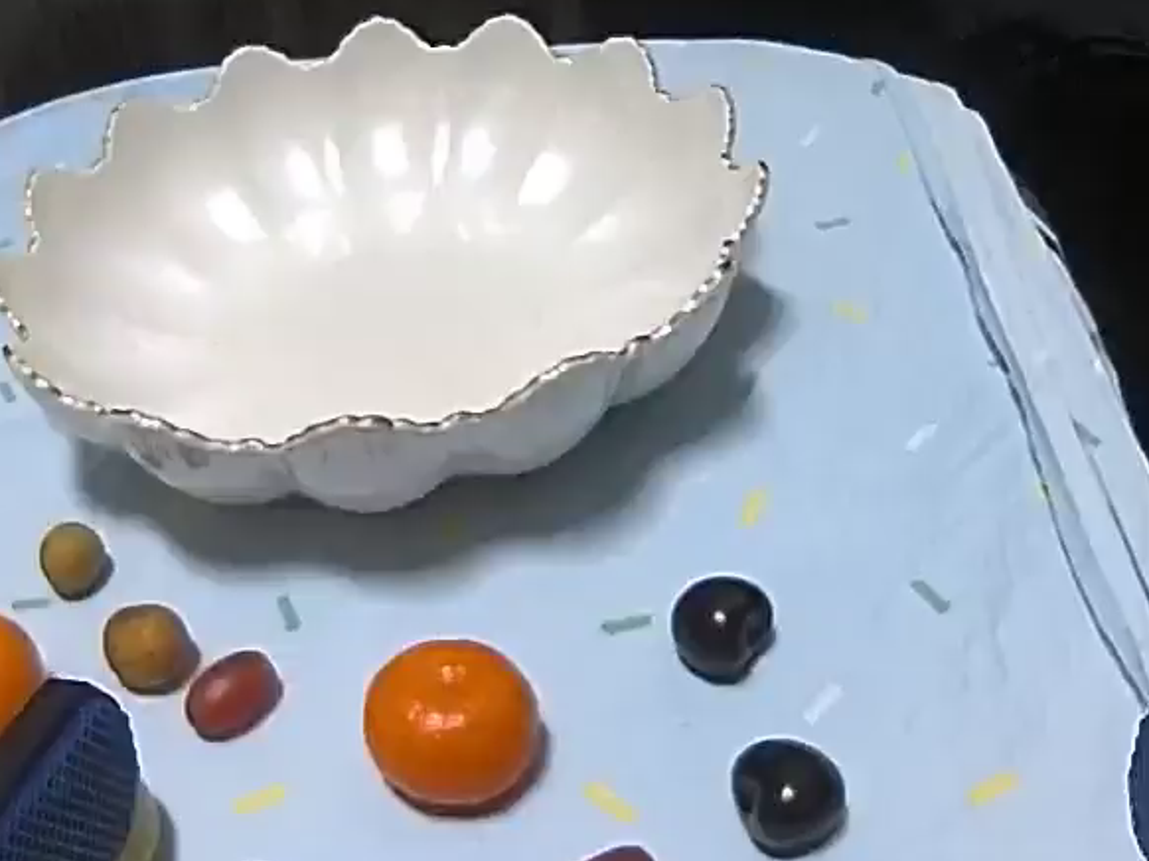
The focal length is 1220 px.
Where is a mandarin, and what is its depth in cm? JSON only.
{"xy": [445, 707], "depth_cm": 28.9}
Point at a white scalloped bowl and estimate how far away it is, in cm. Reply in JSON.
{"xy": [380, 271], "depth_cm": 49.7}
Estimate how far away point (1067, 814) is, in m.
0.28
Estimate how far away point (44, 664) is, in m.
0.34
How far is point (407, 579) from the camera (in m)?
0.37
